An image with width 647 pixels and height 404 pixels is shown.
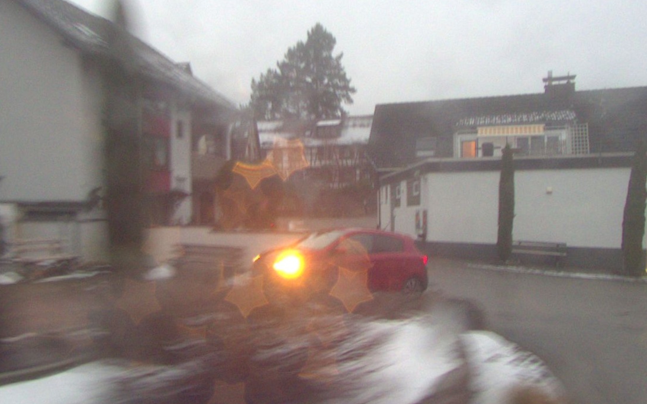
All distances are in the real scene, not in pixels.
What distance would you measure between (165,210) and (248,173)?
7051mm

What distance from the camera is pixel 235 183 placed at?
17.9m

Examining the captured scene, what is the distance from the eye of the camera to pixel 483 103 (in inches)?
1555

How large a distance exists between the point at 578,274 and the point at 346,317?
13.8 metres

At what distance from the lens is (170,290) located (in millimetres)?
4030

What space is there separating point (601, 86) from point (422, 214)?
60.5 ft

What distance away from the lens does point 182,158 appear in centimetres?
2529

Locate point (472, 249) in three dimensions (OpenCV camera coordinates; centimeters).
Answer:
(617, 192, 2518)

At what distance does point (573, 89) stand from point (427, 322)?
112 ft

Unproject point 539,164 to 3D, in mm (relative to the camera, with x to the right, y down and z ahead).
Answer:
(8583, -1411, 24489)

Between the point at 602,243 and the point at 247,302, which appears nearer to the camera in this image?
the point at 247,302

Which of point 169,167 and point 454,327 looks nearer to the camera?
point 454,327

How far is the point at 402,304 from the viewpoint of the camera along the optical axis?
30.2 ft

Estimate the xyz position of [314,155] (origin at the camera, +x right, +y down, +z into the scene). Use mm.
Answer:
(-1240, -5195, 70035)

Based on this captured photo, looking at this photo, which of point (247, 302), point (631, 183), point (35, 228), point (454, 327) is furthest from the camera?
point (631, 183)

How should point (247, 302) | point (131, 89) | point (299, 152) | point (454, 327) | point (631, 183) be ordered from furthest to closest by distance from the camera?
point (299, 152) → point (631, 183) → point (454, 327) → point (131, 89) → point (247, 302)

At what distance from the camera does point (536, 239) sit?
24.3 metres

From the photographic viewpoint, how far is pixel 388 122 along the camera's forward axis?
39531 mm

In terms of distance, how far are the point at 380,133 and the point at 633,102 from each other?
14.5m

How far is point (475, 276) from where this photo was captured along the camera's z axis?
17.6 m

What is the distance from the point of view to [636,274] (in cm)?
2065

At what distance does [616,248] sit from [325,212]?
105 ft
